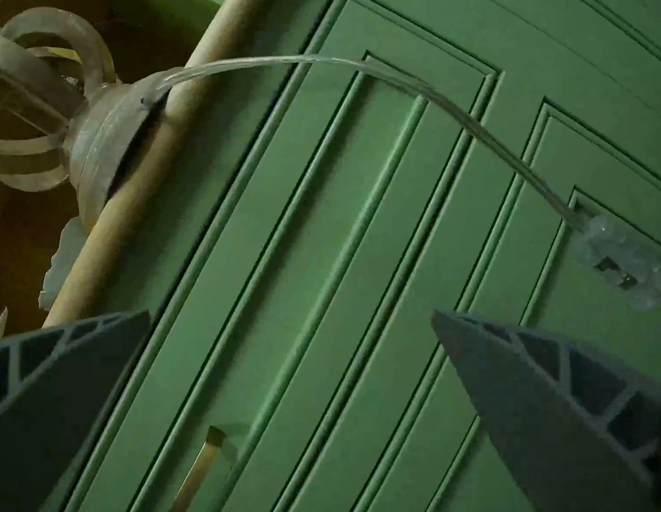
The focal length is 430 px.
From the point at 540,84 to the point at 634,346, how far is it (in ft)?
0.737

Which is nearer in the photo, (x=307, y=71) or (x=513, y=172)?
(x=307, y=71)

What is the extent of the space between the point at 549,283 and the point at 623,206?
91 millimetres

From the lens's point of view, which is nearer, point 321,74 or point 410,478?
point 321,74

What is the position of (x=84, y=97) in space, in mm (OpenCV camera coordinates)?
(-166, -104, 257)

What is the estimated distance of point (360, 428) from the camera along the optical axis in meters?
0.299

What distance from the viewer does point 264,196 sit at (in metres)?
0.280

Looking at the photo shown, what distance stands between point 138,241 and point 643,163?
39.4cm

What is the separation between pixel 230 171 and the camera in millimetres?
275

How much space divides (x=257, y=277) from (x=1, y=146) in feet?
0.633

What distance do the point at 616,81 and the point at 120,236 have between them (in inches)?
15.58

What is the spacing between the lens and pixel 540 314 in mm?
322

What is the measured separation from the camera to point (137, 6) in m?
0.500

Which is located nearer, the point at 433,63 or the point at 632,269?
the point at 632,269

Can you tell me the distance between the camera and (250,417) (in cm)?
29.0

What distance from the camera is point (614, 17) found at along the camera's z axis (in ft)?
1.068

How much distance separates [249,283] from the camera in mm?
282

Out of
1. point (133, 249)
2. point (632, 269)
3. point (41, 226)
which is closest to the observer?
point (632, 269)

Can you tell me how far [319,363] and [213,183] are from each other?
0.457 feet

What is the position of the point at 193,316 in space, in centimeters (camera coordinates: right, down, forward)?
(-8.8, 4.1, 27.6)

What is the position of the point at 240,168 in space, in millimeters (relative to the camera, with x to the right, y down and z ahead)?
(-59, -57, 278)

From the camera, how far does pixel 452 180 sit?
304 millimetres

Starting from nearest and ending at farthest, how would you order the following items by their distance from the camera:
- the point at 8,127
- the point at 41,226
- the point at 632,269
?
the point at 632,269, the point at 8,127, the point at 41,226
